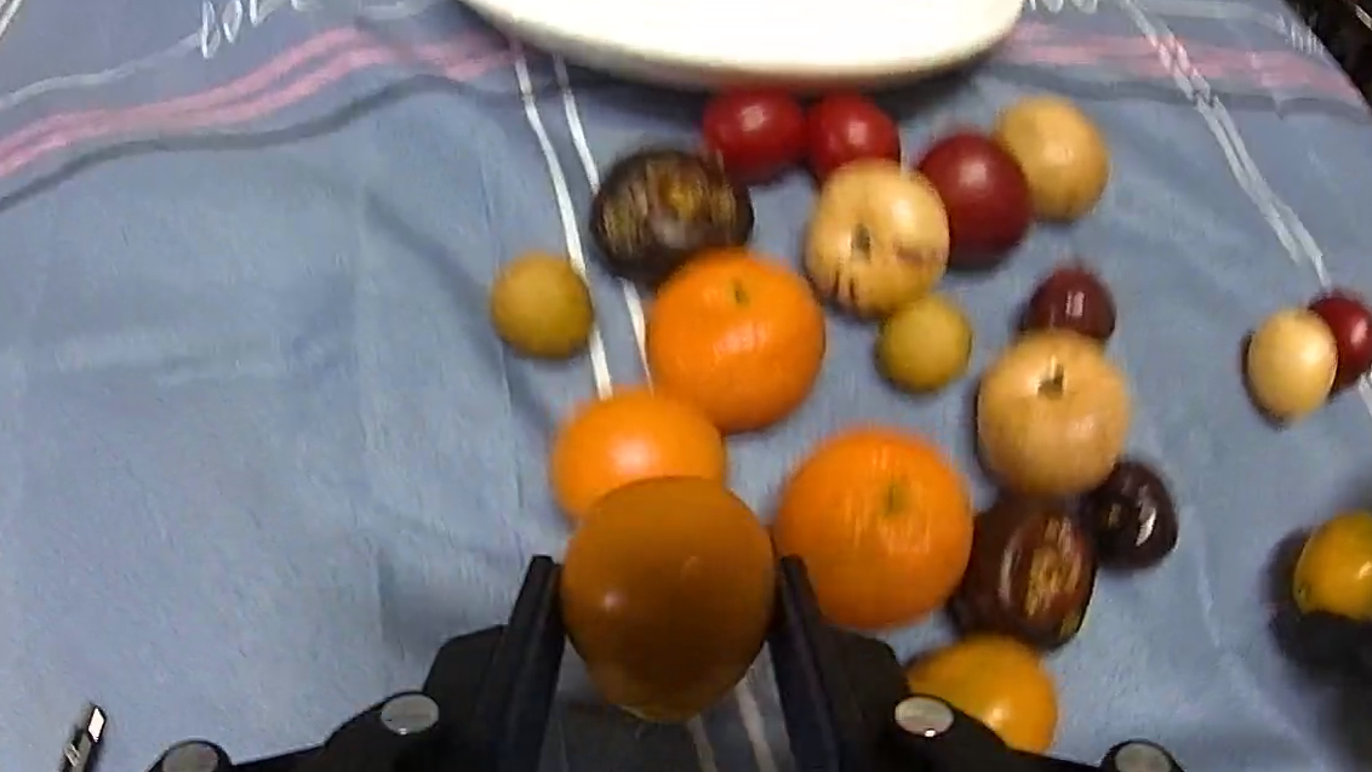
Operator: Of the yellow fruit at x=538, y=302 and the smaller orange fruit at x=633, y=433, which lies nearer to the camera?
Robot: the smaller orange fruit
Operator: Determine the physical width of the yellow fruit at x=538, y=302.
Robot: about 1.0 inches
